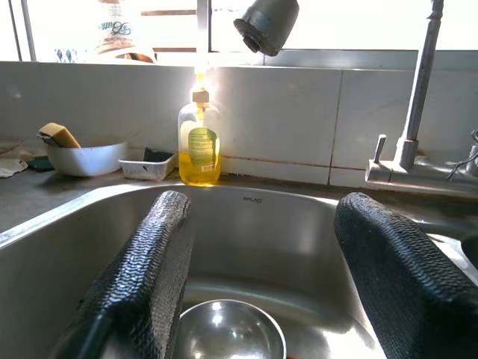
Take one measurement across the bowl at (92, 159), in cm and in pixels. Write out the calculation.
Actual span ≈ 11.1 cm
Opposite edges: (50, 162), (119, 158)
Span in the image = √((119 - 50)² + (162 - 158)²) = 69 px
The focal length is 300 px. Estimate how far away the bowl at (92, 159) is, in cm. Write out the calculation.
Depth = focal length · actual span / span in the image = 300 · 11.1 / 69 = 48.3 cm
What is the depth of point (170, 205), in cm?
8.7
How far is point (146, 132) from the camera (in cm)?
57.0
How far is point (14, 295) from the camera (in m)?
0.31
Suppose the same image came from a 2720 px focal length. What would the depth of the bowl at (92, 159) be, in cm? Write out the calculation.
Depth = focal length · actual span / span in the image = 2720 · 11.1 / 69 = 437.6 cm
